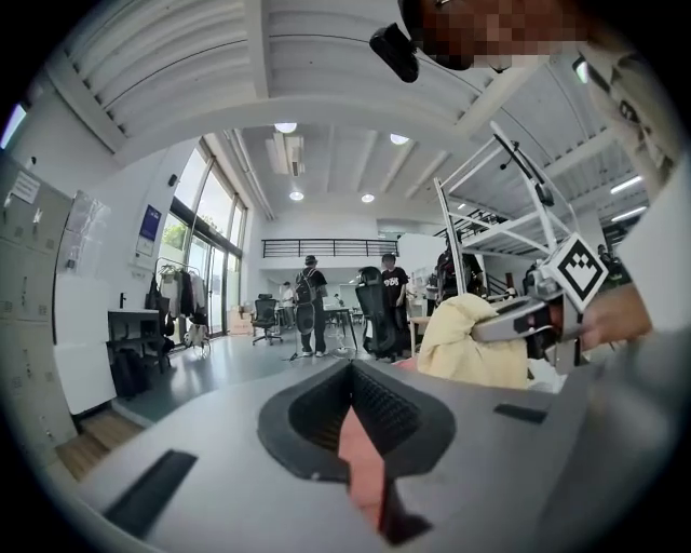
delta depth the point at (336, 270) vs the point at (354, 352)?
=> The point at (336, 270) sits 14.1 feet further back.
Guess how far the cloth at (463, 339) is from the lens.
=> Approximately 0.6 feet.
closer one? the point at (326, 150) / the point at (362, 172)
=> Looks like the point at (326, 150).
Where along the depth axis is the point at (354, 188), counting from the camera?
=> Maybe 21.5 feet.
